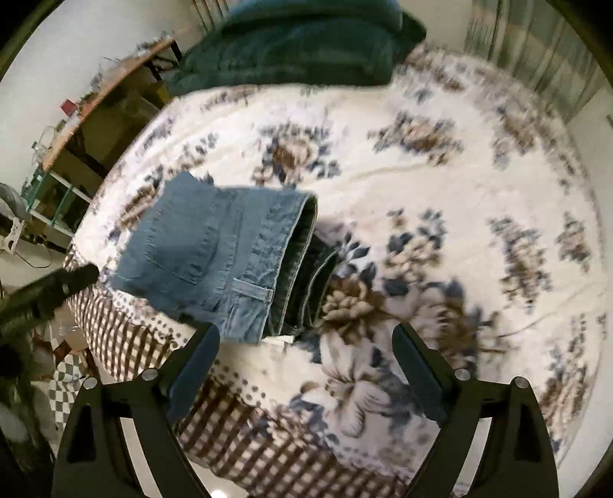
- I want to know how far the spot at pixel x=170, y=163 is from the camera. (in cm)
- 42.0cm.
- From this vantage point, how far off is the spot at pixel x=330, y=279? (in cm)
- Roughly 29.5cm from the viewpoint.
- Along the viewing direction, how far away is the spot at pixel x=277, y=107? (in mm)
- Maybe 428mm.
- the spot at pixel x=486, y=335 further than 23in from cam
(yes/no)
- No
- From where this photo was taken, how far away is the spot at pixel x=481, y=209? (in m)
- The camera is 0.314m from the spot at pixel x=481, y=209.
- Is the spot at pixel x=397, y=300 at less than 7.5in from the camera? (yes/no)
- No
